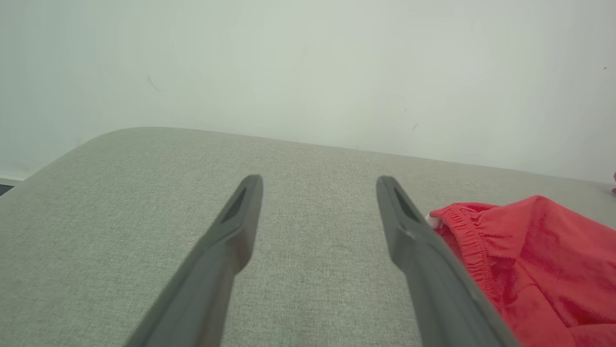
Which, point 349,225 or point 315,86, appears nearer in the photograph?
point 349,225

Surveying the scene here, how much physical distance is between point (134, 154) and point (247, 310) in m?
0.289

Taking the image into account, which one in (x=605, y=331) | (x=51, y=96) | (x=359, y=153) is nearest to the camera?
(x=605, y=331)

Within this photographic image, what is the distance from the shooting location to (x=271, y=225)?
0.275m

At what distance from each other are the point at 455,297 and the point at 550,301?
20.8cm

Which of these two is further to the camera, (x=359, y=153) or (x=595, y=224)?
(x=359, y=153)

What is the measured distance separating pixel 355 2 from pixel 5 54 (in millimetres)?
742

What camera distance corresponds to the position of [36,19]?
54.4 centimetres

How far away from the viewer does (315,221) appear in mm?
286

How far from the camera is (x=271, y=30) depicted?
0.558 m

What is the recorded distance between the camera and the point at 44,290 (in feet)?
0.657

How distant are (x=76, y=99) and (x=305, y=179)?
0.598m

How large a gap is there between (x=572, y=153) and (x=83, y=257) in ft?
3.163

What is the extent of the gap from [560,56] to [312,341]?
75.2 centimetres

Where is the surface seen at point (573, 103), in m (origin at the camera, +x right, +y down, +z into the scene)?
(0.610, -0.160, 0.623)

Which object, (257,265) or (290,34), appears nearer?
(257,265)

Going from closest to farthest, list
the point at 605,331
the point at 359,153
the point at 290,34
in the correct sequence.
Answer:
the point at 605,331 → the point at 359,153 → the point at 290,34

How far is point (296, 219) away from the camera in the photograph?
0.286 m

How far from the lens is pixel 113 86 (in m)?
0.604

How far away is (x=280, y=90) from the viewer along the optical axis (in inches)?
23.98

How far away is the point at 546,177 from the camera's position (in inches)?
18.35

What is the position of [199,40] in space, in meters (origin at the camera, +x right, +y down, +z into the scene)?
(-0.216, -0.266, 0.565)

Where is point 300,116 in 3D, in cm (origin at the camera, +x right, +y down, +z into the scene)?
(-1.6, -12.9, 63.6)
